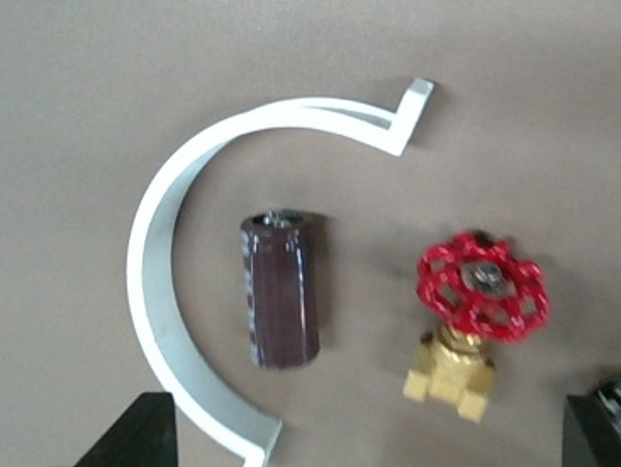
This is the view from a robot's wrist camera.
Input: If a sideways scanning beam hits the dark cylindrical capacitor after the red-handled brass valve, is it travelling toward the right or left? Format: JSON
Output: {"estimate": "left"}
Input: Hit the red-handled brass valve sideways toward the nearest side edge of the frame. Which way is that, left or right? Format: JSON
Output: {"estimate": "right"}
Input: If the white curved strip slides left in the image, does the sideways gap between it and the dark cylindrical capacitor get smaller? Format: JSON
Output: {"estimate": "no"}
